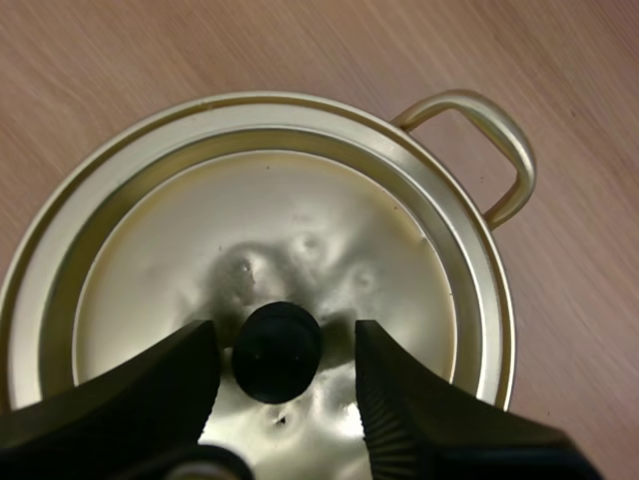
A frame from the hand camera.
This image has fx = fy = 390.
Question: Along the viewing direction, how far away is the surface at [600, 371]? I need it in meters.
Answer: Roughly 0.222 meters from the viewpoint.

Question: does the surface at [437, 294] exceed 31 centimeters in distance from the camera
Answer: No.

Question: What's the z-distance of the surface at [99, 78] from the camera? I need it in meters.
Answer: I'd say 0.183 meters.

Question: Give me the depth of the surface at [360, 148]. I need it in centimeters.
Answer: About 13.3 centimeters.

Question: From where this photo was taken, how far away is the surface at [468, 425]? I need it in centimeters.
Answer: The camera is 6.1 centimeters from the surface at [468, 425].

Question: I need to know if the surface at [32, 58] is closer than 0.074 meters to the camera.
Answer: No.

